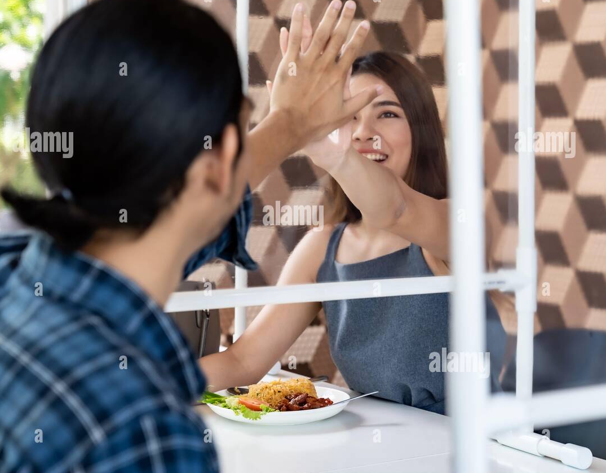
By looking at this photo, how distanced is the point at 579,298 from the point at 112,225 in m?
0.77

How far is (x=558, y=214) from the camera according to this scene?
121 cm

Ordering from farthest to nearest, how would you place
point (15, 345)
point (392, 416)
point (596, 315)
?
1. point (392, 416)
2. point (596, 315)
3. point (15, 345)

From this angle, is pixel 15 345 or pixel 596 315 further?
pixel 596 315

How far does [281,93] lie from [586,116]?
0.49 metres

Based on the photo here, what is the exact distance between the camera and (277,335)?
1884 millimetres

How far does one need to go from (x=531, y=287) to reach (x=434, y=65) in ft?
1.40

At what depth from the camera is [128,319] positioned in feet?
2.25

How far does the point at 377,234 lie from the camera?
1.51 meters

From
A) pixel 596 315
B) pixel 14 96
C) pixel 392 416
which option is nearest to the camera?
pixel 596 315

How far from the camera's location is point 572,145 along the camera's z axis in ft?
3.76

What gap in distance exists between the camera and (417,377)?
1.71 meters

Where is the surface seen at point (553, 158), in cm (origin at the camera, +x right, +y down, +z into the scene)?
(40, -12, 120)

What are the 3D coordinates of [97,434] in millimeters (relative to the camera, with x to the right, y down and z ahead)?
(-160, 155, 589)

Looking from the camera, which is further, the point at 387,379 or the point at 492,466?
the point at 387,379

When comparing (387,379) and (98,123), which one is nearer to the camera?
(98,123)

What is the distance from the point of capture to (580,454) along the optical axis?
1279 mm

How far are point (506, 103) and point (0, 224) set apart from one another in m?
0.92

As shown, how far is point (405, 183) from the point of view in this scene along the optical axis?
4.56ft

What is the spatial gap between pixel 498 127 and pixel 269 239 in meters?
0.46

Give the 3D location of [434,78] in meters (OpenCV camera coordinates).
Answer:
(0.24, -0.28, 1.37)

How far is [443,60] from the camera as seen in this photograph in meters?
1.36

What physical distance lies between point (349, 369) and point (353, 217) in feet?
1.64
